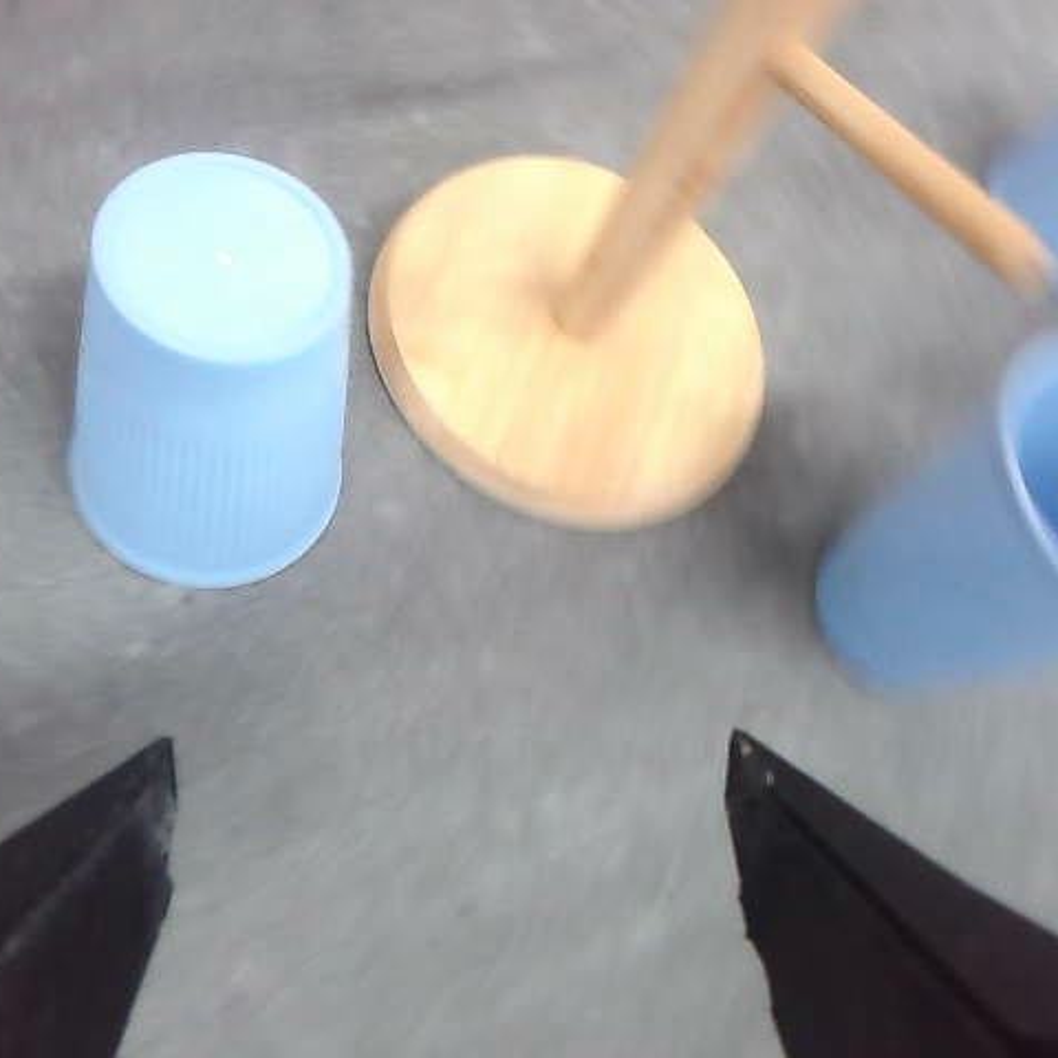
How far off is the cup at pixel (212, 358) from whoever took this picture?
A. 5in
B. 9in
B.
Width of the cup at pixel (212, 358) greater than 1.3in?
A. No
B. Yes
B.
